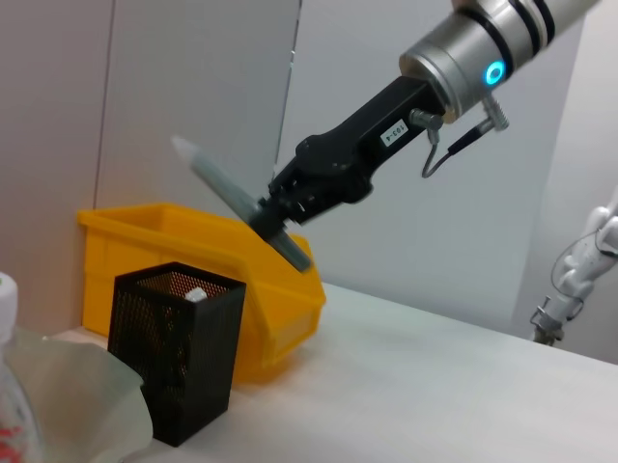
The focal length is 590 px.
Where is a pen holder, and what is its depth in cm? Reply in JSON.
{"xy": [172, 360], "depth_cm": 41.2}
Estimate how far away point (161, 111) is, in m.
0.64
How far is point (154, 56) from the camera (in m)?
0.61
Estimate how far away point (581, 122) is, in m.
2.45
